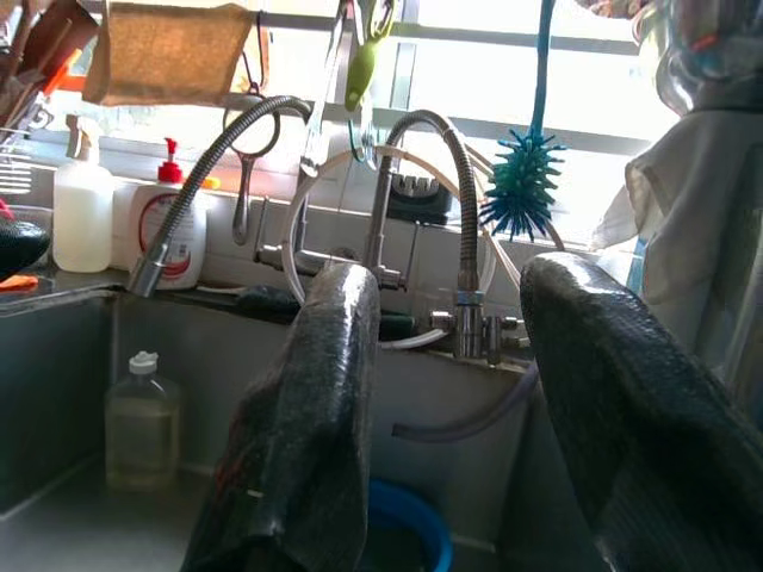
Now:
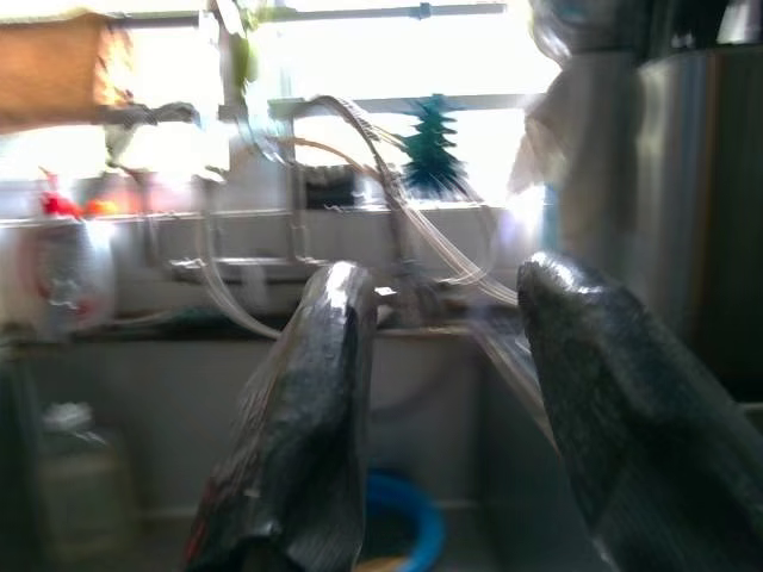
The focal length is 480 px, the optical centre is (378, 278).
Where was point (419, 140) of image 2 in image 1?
[505, 169]
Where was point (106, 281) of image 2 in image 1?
[197, 250]
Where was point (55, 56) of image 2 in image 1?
[200, 43]
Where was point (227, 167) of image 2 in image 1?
[321, 162]
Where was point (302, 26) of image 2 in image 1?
[425, 44]
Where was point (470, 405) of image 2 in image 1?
[510, 448]
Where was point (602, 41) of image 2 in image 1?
[732, 99]
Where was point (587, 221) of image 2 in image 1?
[674, 286]
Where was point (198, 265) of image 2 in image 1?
[278, 250]
